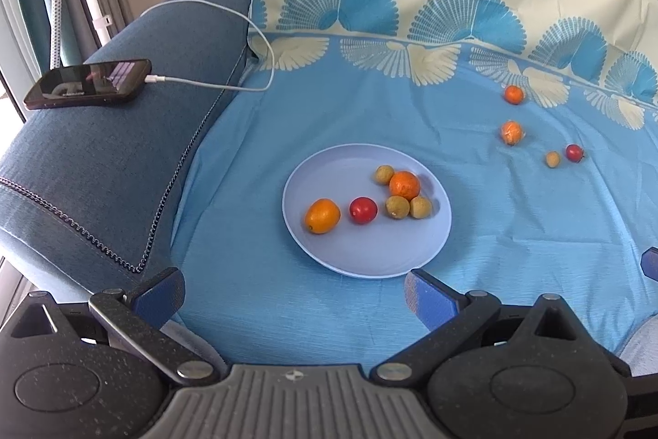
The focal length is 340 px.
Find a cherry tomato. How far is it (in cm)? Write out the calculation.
Location: (363, 210)
Endpoints: (351, 216), (375, 203)
Span in the image = √((375 − 351)² + (216 − 203)²) = 27 px
True span ≈ 3.2 cm
Depth = focal length × true span ÷ span in the image = 340 × 3.2 ÷ 27 = 40.3 cm
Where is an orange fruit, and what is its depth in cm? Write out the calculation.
Location: (323, 214)
Endpoints: (308, 230), (335, 203)
Span in the image = √((335 − 308)² + (230 − 203)²) = 38 px
True span ≈ 4.1 cm
Depth = focal length × true span ÷ span in the image = 340 × 4.1 ÷ 38 = 36.7 cm
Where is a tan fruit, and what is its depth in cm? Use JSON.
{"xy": [398, 208], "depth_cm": 37.8}
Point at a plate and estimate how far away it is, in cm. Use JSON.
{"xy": [386, 247], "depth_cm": 36.4}
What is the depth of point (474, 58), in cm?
60.9
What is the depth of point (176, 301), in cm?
12.8
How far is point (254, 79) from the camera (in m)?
0.61
